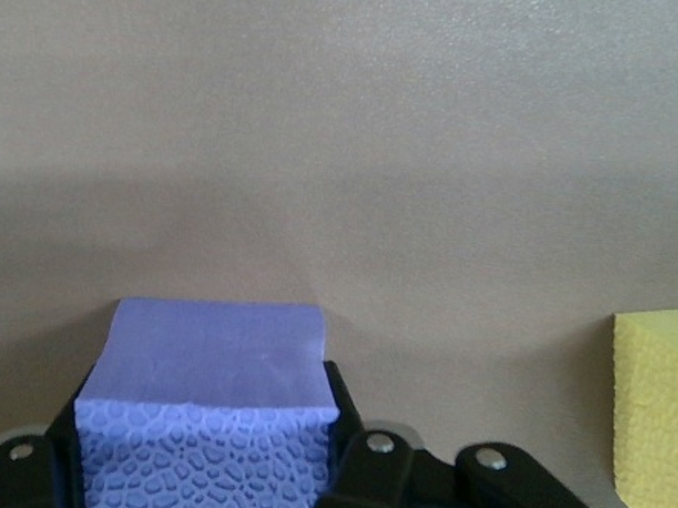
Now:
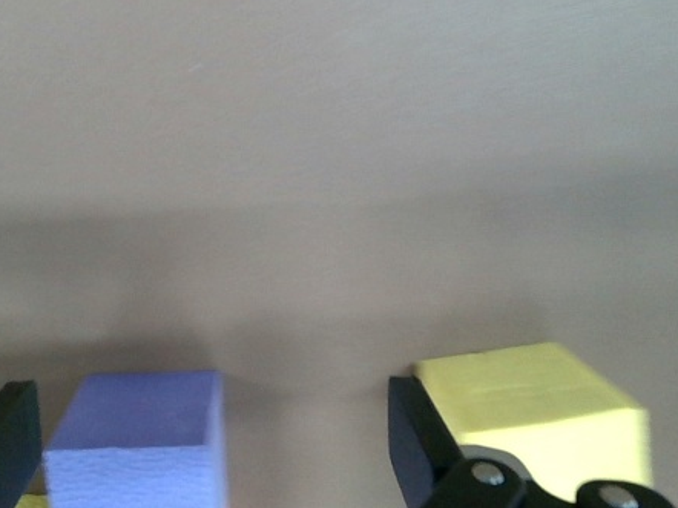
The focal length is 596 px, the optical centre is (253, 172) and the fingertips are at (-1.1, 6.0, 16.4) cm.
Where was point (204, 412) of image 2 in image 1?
[307, 357]
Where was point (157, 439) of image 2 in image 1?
[255, 393]
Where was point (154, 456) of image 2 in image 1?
[254, 422]
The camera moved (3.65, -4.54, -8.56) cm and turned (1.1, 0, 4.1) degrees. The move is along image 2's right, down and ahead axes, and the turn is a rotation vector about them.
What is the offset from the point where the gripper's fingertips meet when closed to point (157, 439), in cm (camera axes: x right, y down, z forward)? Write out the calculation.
Same point in image 1: (255, 393)
Lens distortion: small
With the camera's turn undone = (255, 393) rotated by (-1.1, 0, -4.1) degrees = (271, 405)
Shift in x = 271 - 157 = 114 px
Pixels from centre = 271 - 253 = 18 px
Depth = (focal length × move right - pixels from centre × move ahead) / shift = (596 × 3.65 - 18 × (-8.56)) / 114 = (2175.4 - (-154.08)) / 114 = 2329.48 / 114 = 20.4 cm
Right of the camera = (x - centre x) × depth / focal length = (157 - 253) × 20.4 / 596 = -3.3 cm
Down from the camera = (y - centre y) × depth / focal length = (439 - 172) × 20.4 / 596 = 9.1 cm
From the fingertips = (right, down, depth) - fingertips = (-3.3, 9.1, 20.4) - (-1.1, 6.0, 16.4) = (-2.2, 3.1, 4.0) cm
Between the fingers? no
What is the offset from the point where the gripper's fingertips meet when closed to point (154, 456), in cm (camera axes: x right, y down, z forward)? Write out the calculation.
Same point in image 1: (254, 422)
Lens distortion: small
With the camera's turn undone = (254, 422) rotated by (-1.1, 0, -4.1) degrees = (272, 435)
Shift in x = 272 - 154 = 118 px
Pixels from centre = 272 - 253 = 19 px
Depth = (focal length × move right - pixels from centre × move ahead) / shift = (596 × 3.65 - 19 × (-8.56)) / 118 = (2175.4 - (-162.64)) / 118 = 2338.04 / 118 = 19.8 cm
Right of the camera = (x - centre x) × depth / focal length = (154 - 253) × 19.8 / 596 = -3.3 cm
Down from the camera = (y - centre y) × depth / focal length = (456 - 172) × 19.8 / 596 = 9.4 cm
From the fingertips = (right, down, depth) - fingertips = (-3.3, 9.4, 19.8) - (-1.1, 6.0, 16.4) = (-2.2, 3.4, 3.4) cm
Between the fingers? no
